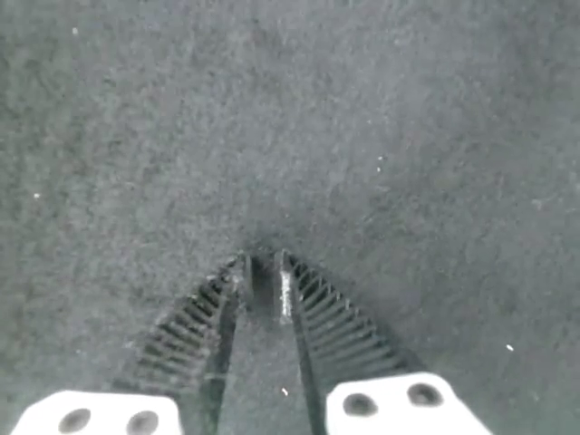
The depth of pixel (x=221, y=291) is 0.115 metres.
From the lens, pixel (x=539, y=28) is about 0.121 metres away.
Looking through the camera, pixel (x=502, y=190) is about 0.137 metres away.
